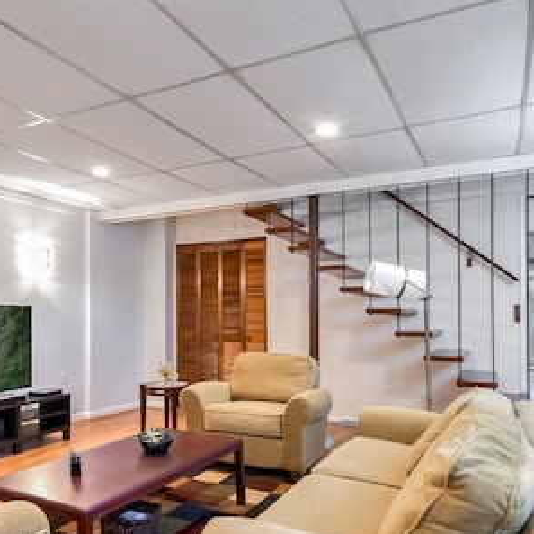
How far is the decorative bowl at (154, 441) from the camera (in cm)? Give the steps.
Opposite edges: (137, 437), (174, 437)
Actual size ≈ 21.3 cm
Size in pixels = 174 - 137 = 37 px
Focal length ≈ 520 px
Distance = focal length * actual size / size in pixels = 520 * 21.3 / 37 = 299.4 cm
